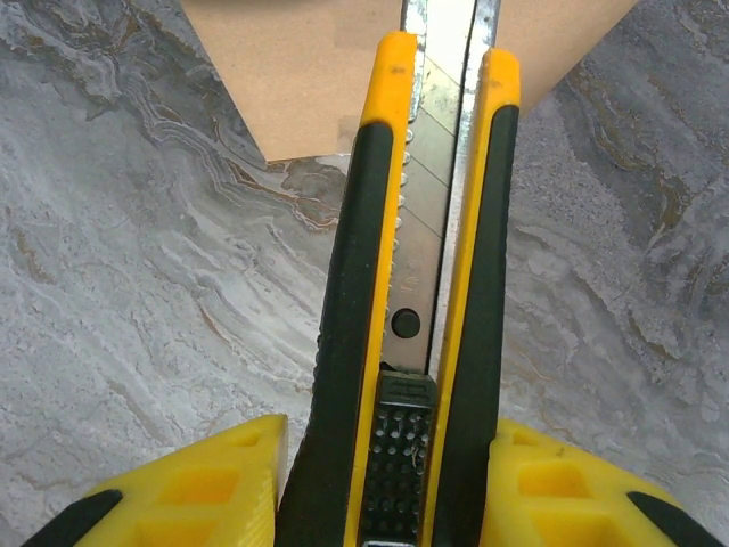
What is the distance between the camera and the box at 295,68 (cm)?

15.7cm

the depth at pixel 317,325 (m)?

0.238m

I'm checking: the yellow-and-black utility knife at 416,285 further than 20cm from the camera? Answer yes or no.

no

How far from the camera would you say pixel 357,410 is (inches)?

2.8in

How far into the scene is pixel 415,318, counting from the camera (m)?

0.083m

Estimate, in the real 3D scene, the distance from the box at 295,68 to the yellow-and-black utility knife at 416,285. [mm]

110mm

